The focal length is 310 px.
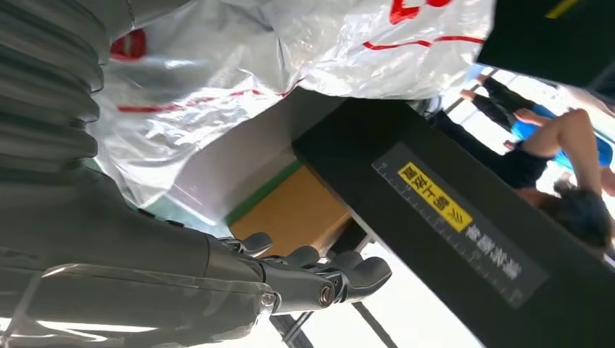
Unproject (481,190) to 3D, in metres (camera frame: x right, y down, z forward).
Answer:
(0.191, 0.013, 0.338)

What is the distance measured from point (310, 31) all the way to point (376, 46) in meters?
0.060

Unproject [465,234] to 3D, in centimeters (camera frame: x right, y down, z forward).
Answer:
(16.6, 5.9, 32.4)

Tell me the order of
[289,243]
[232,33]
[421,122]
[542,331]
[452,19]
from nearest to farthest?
[232,33], [452,19], [542,331], [421,122], [289,243]

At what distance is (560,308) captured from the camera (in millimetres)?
288

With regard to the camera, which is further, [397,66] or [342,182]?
[342,182]

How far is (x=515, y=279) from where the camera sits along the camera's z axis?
302 millimetres

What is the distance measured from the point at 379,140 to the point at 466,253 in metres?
0.157

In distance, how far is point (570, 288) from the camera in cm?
29.2

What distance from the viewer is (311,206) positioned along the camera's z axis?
491 millimetres

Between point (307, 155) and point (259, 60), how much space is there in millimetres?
236

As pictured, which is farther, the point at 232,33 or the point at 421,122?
the point at 421,122

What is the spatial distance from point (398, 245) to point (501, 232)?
10.5 centimetres

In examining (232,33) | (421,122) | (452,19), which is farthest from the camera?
(421,122)

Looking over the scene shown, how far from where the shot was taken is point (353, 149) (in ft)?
1.247

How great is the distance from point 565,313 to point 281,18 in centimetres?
35.0

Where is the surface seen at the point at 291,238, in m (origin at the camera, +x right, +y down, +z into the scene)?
(-0.024, 0.094, 0.488)

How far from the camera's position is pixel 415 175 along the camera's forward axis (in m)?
0.355

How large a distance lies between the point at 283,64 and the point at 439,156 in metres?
0.259

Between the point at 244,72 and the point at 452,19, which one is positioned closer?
the point at 244,72

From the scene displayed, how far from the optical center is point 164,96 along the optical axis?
0.507ft

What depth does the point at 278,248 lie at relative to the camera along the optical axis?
491 millimetres

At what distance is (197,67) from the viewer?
5.81 inches
